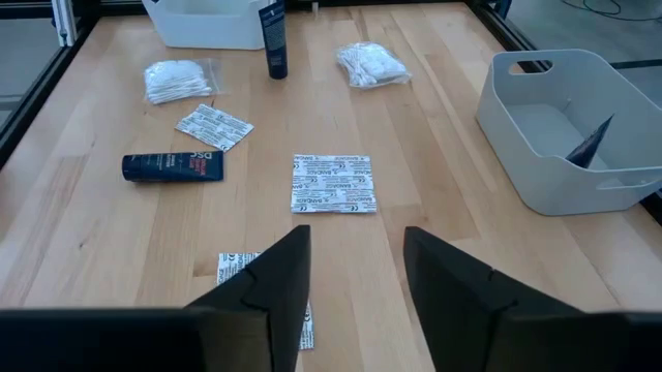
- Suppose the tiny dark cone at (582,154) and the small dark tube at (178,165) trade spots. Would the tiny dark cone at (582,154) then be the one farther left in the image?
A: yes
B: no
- A
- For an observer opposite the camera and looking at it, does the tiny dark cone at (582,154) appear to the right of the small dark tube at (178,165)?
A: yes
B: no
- B
